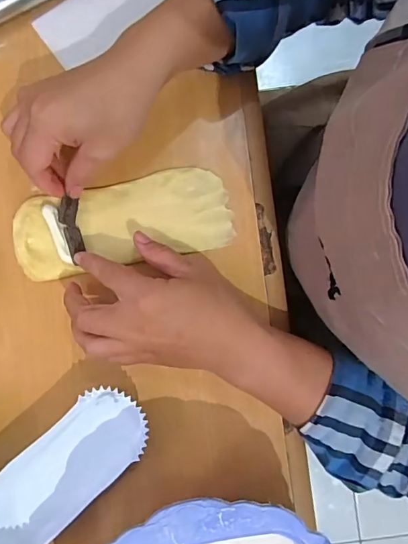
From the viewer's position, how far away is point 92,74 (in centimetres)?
29.3

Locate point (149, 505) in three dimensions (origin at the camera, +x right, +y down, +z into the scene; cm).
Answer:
(-4.1, 17.9, 33.5)

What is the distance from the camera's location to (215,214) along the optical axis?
36.6 cm

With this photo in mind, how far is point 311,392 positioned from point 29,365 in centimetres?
21.7

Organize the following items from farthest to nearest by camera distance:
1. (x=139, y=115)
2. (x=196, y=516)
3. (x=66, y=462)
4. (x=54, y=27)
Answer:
(x=54, y=27) > (x=66, y=462) > (x=139, y=115) > (x=196, y=516)

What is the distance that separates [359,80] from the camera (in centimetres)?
28.2

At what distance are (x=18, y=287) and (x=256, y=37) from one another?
0.266 meters

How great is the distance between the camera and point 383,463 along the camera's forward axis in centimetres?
31.5

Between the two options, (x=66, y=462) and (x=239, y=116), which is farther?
(x=239, y=116)

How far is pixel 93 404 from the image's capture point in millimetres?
346

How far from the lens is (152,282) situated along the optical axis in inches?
11.97

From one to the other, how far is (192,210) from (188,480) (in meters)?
0.216

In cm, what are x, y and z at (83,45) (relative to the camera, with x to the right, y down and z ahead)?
(-10.3, -19.3, 37.6)

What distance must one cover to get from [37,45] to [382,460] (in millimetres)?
426

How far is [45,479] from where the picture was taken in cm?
33.4

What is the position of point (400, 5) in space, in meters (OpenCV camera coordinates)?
(0.109, -0.148, 0.249)

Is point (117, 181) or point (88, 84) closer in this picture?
point (88, 84)

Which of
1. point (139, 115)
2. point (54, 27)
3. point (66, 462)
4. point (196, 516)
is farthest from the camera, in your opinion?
point (54, 27)

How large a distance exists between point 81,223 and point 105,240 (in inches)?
0.93

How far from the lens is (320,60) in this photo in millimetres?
680

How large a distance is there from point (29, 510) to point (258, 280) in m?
0.252

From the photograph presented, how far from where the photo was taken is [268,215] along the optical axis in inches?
14.64

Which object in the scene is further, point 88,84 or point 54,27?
point 54,27
